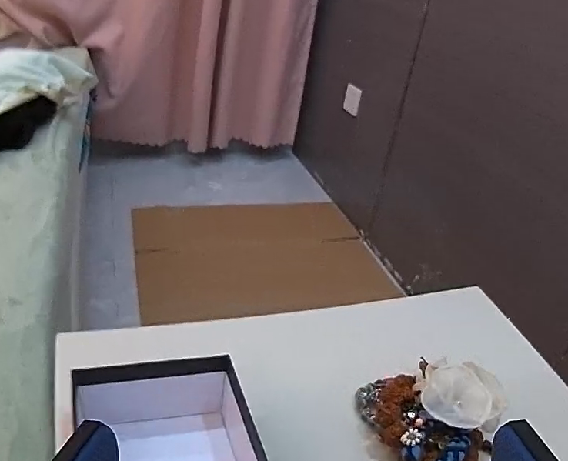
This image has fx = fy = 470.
(1) Find the depth of the dark panelled wall at x=567, y=77.
Solution: In this image, the depth of the dark panelled wall at x=567, y=77 is roughly 0.73 m.
(2) Give the depth of the black box at x=175, y=458 relative to the camera.
Solution: The camera sees the black box at x=175, y=458 at a depth of 0.28 m.
(3) Depth to pixel x=414, y=31, please.
Solution: From the viewpoint of this photo, pixel x=414, y=31 is 1.16 m away.
(4) Which one is deeper in the image, pixel x=203, y=260 or pixel x=284, y=36?
Solution: For pixel x=284, y=36 versus pixel x=203, y=260, the deeper object is pixel x=284, y=36.
(5) Which one's further back, pixel x=199, y=407 or pixel x=238, y=241?
Solution: Of pixel x=199, y=407 and pixel x=238, y=241, the one sitting further away is pixel x=238, y=241.
(6) Work out how far pixel x=345, y=262 is from the camera's viewpoint.
Solution: The distance from the camera to pixel x=345, y=262 is 1.33 m.
(7) camera to pixel x=172, y=232 distance pls
Solution: The range from the camera to pixel x=172, y=232 is 1.34 m.
